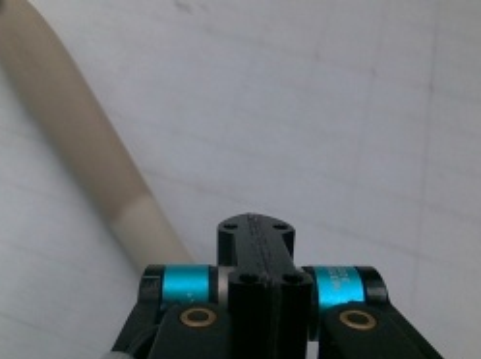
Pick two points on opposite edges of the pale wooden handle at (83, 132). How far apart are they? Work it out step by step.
True size ≈ 1.9 cm
Edge pixels: (59, 147), (107, 118)
Size in pixels = √((107 − 59)² + (147 − 118)²) = 56 px
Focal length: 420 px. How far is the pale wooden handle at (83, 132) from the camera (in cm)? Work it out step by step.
Distance = focal length × true size ÷ size in pixels = 420 × 1.9 ÷ 56 = 14.2 cm
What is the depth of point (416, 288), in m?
0.126
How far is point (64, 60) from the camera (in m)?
0.157
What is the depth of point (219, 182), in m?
0.141
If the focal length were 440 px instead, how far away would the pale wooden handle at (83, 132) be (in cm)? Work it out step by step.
Distance = focal length × true size ÷ size in pixels = 440 × 1.9 ÷ 56 = 14.9 cm
